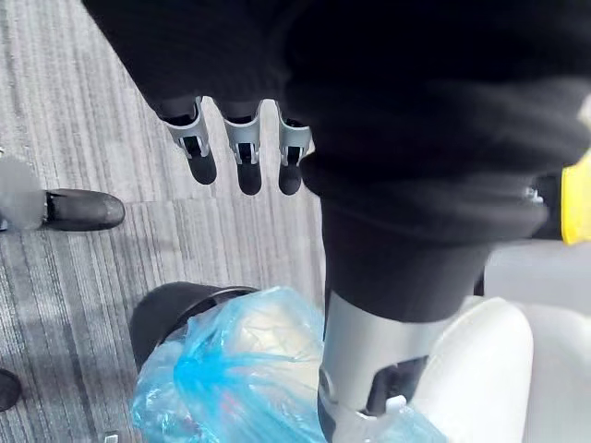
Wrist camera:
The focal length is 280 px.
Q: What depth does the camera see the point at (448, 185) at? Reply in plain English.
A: Relative to the camera, the point at (448, 185) sits at a depth of 5.1 cm.
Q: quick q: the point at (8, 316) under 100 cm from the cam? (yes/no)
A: Yes
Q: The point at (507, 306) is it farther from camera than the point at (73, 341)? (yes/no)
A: Yes
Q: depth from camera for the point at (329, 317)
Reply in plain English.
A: The point at (329, 317) is at a depth of 8.3 cm.
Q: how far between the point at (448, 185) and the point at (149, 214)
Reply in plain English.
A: Between the point at (448, 185) and the point at (149, 214), the distance is 57.1 cm.
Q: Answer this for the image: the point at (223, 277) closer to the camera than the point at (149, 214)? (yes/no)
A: No
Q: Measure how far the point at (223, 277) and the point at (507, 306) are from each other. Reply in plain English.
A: Going straight from the point at (223, 277) to the point at (507, 306) covers 69.7 cm.
